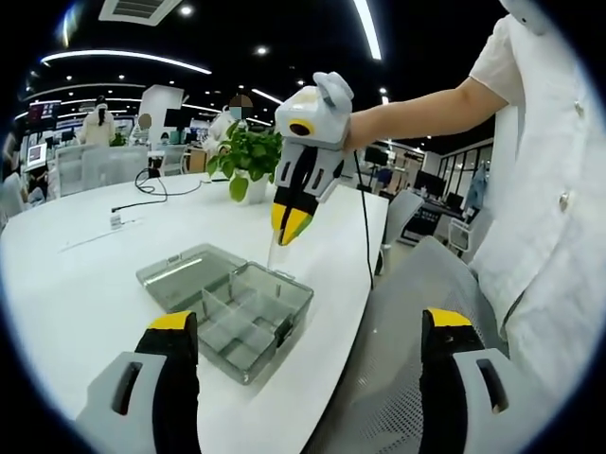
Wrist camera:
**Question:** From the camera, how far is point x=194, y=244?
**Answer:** 0.400 meters, roughly.

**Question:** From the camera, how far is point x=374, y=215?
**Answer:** 1.017 meters, roughly.

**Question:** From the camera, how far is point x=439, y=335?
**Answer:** 0.072 meters, roughly.

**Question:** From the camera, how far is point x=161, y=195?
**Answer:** 0.652 meters, roughly.

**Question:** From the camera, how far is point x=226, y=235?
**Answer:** 0.478 meters, roughly.

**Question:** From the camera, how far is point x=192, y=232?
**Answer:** 0.447 meters, roughly.

